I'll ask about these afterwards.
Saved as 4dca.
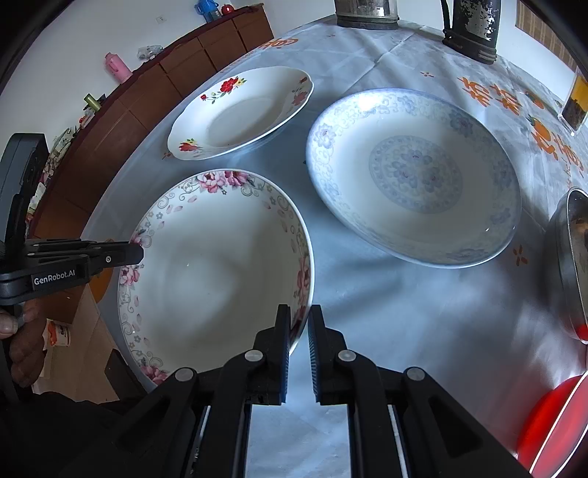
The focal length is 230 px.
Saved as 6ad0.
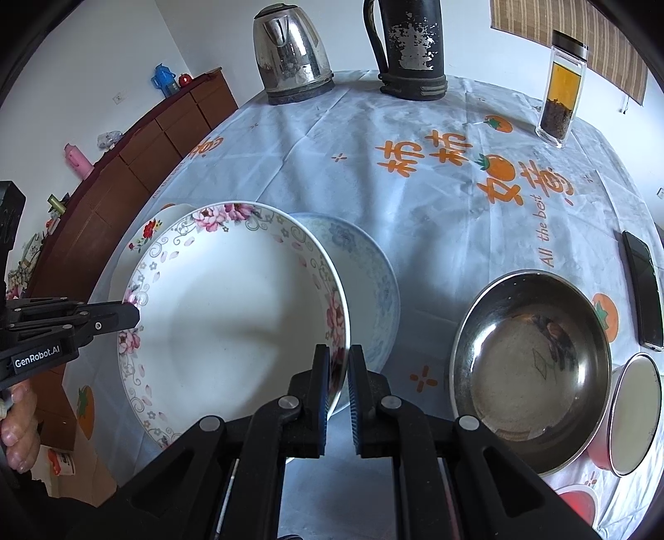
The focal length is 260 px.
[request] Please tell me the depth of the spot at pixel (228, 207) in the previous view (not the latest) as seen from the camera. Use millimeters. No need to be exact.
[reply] 176 mm
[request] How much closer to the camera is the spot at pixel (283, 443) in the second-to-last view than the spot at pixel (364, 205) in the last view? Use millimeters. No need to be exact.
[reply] 139 mm
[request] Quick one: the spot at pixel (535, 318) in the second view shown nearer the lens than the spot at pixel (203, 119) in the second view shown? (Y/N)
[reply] Y
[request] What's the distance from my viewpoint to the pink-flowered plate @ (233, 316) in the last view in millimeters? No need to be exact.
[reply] 164 mm
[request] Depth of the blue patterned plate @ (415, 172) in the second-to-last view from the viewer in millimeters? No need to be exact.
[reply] 160 mm
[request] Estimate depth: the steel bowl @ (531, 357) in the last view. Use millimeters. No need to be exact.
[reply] 136 mm
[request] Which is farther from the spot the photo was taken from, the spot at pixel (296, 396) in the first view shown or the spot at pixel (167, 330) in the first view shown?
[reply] The spot at pixel (167, 330) in the first view shown
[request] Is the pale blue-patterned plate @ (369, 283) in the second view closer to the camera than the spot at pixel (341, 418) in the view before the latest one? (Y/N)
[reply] N
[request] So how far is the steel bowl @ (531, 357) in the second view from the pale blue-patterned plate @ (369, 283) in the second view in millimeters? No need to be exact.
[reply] 138 mm
